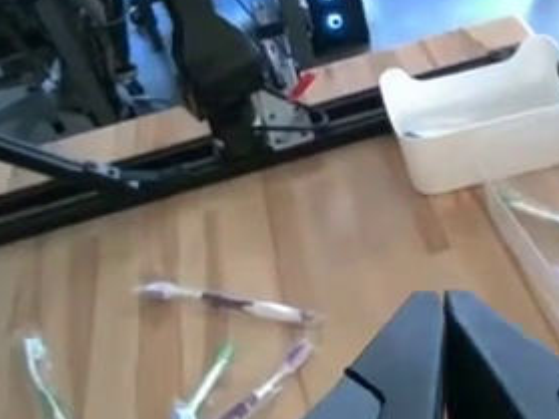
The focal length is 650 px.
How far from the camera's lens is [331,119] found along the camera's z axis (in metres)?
0.79

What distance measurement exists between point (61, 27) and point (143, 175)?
1104 millimetres

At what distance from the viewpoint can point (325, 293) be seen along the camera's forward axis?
0.61m

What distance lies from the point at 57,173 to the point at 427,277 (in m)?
0.41

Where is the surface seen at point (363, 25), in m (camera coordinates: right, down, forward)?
(0.334, -0.722, 2.543)

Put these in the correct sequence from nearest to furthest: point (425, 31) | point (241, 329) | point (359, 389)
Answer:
point (359, 389), point (241, 329), point (425, 31)

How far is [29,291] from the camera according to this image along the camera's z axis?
724 mm

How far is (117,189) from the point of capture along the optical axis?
0.77m

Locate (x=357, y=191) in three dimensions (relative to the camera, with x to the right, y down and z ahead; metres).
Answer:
(0.086, -0.019, 0.700)

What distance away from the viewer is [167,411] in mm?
564

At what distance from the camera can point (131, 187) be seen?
2.509 feet

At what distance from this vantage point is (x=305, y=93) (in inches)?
33.39

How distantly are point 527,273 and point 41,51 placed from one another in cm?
165.8

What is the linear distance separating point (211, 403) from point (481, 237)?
11.22 inches

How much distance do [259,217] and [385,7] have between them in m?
2.34

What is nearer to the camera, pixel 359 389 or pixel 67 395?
pixel 359 389

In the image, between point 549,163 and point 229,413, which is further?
point 549,163

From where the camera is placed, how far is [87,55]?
179.9 centimetres

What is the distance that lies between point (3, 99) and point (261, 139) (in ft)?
6.80

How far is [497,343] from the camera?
0.264ft

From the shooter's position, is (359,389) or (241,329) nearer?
(359,389)

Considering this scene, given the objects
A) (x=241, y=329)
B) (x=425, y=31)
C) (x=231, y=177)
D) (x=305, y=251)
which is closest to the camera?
(x=241, y=329)

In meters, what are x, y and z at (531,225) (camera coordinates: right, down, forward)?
(0.240, 0.015, 0.592)
